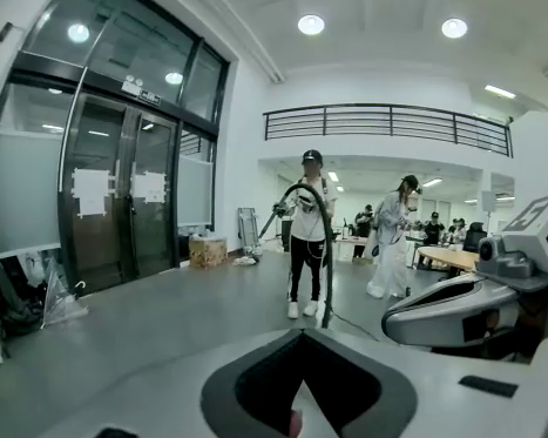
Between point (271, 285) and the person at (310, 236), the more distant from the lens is point (271, 285).
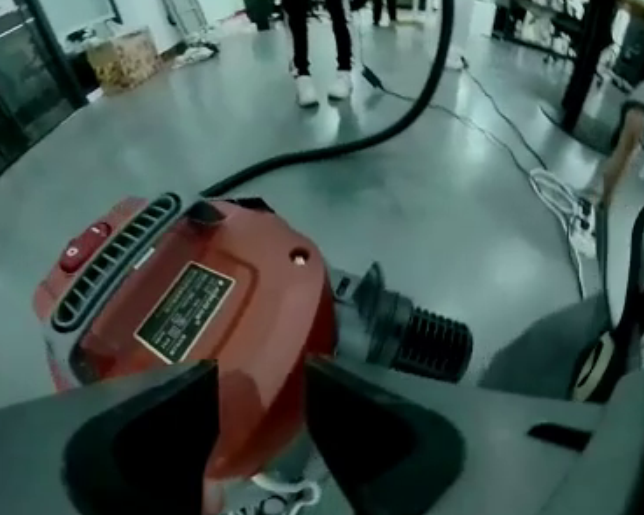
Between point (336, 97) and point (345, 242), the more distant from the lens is point (336, 97).
